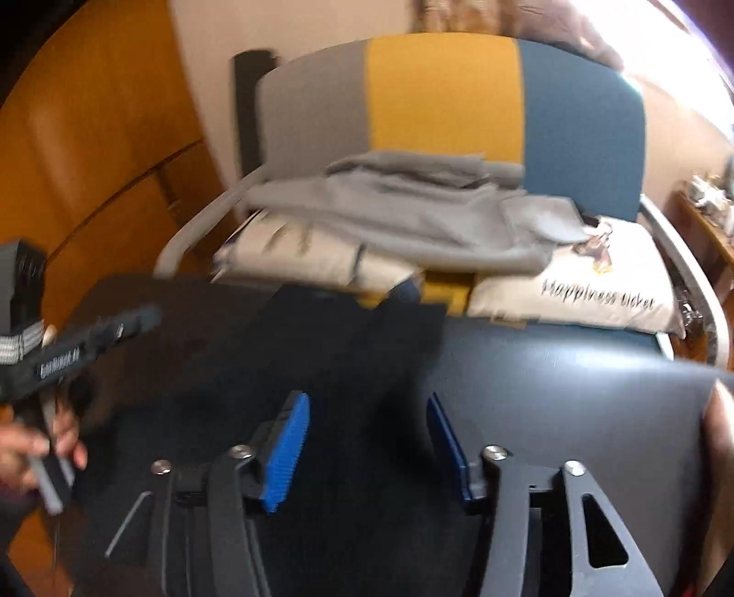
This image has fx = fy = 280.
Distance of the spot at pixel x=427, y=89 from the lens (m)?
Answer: About 0.484 meters.
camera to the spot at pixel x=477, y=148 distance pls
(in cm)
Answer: Depth: 53.7 centimeters.
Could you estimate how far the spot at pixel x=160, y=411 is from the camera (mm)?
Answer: That's 222 millimeters.
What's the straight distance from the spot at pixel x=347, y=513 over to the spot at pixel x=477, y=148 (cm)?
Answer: Close to 71.4 centimeters.
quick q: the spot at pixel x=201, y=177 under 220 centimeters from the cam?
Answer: Yes
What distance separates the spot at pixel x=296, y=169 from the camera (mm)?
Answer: Depth: 737 millimeters.
